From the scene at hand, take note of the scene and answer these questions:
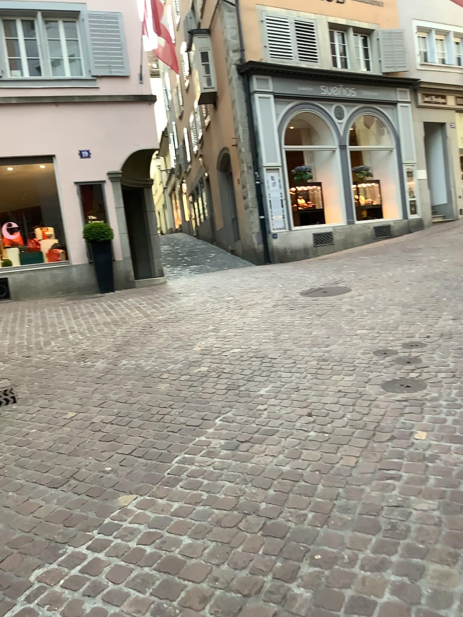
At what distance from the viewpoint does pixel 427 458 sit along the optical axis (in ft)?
8.18

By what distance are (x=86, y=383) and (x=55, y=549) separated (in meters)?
2.25

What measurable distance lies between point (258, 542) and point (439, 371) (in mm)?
2176

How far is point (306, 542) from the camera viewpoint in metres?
2.01

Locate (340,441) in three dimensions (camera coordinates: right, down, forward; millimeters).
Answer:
(596, 758, 2797)

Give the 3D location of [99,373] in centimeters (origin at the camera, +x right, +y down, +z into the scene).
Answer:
(-117, 64, 458)

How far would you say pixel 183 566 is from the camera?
1.97 metres

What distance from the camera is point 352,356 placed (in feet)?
13.9

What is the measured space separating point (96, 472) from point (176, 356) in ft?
6.77

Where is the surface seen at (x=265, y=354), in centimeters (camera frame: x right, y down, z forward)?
(31, 47, 457)

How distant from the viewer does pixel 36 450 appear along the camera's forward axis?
3166mm

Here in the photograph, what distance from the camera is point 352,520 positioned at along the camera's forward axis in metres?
2.10

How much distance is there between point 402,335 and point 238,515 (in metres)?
2.93

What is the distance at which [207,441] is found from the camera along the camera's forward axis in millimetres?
3021

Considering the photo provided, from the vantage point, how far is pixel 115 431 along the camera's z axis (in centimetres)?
331

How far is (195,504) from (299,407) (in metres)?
1.15

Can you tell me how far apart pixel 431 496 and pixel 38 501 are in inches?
73.6

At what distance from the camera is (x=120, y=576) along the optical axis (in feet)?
6.45
